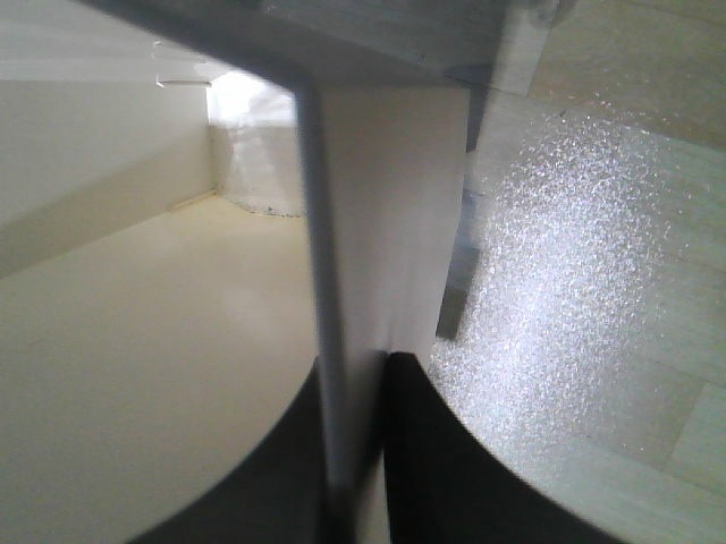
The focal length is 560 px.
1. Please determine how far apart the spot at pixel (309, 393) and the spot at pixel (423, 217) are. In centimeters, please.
About 5.6 centimeters, straight-line.
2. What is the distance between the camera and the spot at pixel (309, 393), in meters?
Its depth is about 0.096 meters.
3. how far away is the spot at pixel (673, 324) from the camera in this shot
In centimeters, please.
68.1 centimeters from the camera.
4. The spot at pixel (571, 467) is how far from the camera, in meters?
0.738 meters or so.
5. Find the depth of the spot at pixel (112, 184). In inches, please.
The camera is 16.9 inches from the spot at pixel (112, 184).
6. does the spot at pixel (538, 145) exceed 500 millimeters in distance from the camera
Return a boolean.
True
